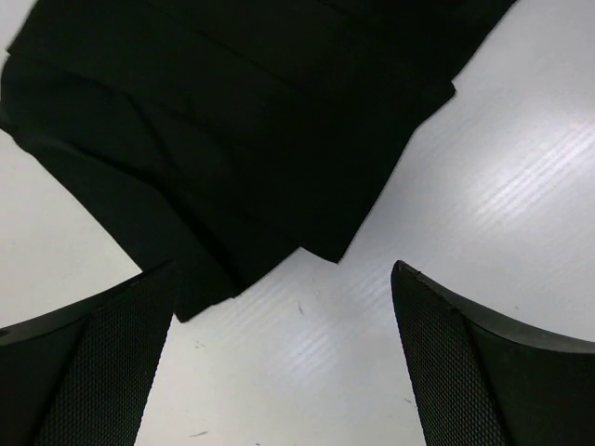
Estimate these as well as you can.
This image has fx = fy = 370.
Depth-wise, the point at [123, 343] or the point at [157, 254]: which comes first? The point at [123, 343] is closer.
how much behind the point at [90, 99] is the point at [392, 353] It's 0.039 m farther away.
How far is the point at [275, 127] located from the point at [89, 408]? Estimated: 0.160 m.
Guess how far the point at [275, 127] is from the lens. That's 0.206 m.
Quick one: the point at [89, 408] or the point at [174, 82], which is farther out from the camera? the point at [174, 82]
